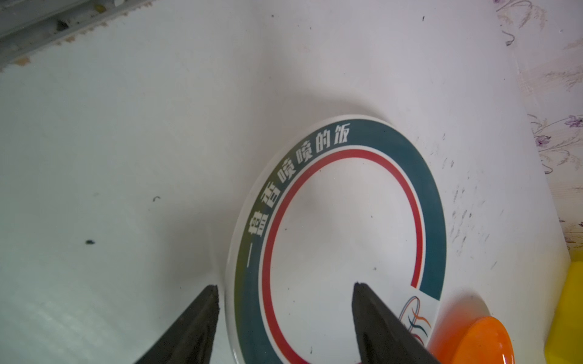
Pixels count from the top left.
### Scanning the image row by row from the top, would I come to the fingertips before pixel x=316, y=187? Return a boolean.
false

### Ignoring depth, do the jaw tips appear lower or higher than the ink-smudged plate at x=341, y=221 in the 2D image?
lower

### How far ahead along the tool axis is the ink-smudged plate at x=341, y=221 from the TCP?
about 5 centimetres

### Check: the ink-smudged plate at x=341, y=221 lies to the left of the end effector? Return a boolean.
false

